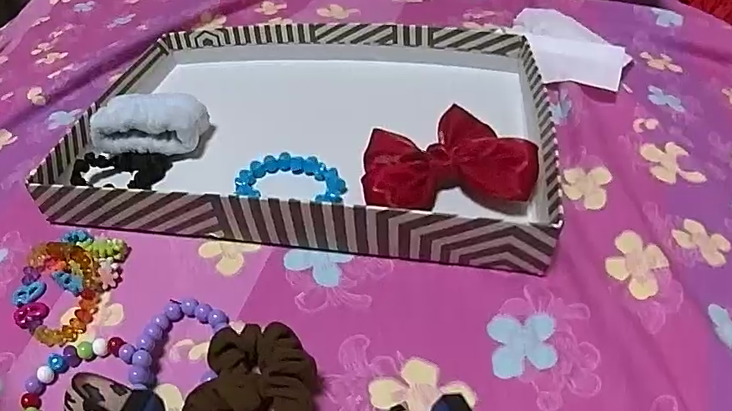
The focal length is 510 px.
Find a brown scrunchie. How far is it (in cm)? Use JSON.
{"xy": [249, 378], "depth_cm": 21.3}
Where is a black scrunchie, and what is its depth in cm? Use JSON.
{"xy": [116, 171], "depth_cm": 35.9}
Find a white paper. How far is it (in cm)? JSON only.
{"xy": [575, 56], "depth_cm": 35.3}
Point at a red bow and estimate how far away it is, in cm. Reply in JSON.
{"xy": [448, 157], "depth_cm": 28.6}
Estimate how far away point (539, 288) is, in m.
0.24
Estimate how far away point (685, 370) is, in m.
0.19
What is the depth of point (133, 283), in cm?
28.7
